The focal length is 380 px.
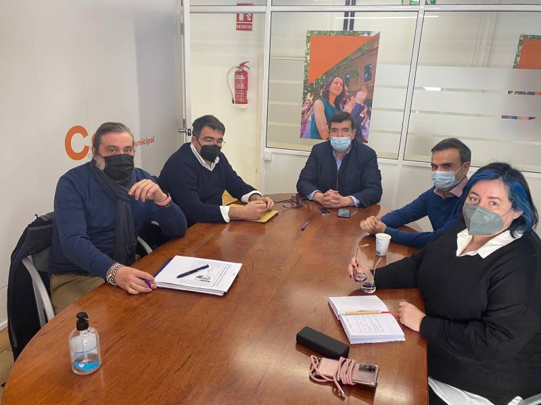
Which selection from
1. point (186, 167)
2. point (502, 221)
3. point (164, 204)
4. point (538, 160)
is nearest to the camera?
point (502, 221)

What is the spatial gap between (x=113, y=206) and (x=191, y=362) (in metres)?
1.02

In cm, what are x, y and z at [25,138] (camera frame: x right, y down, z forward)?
(-150, -39, 234)

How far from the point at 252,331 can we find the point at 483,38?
10.8ft

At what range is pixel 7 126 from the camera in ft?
7.28

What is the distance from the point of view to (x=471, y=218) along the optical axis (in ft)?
4.25

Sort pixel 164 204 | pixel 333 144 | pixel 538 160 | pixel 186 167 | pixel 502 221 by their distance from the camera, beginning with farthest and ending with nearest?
pixel 538 160, pixel 333 144, pixel 186 167, pixel 164 204, pixel 502 221

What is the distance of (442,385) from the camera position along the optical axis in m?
1.33

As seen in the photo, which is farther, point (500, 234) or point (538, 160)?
point (538, 160)

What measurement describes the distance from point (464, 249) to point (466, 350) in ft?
1.13

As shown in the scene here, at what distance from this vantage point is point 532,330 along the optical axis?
113 cm

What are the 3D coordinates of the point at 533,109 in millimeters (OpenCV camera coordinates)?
(2241, -793, 3270)

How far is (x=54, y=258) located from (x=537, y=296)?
1.85 meters

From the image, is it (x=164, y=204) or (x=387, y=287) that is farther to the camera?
(x=164, y=204)

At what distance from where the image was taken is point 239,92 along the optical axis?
473cm

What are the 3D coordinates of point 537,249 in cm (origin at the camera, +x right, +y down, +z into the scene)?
(84, 15, 120)

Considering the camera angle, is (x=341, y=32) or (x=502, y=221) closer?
(x=502, y=221)

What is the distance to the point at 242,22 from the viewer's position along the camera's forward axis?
4.24 m

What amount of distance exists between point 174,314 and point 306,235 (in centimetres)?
92

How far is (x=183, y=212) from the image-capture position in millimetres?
2238

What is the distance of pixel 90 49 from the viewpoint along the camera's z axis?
278 cm

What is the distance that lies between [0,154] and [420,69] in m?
3.28

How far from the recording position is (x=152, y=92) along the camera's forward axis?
3.59 meters
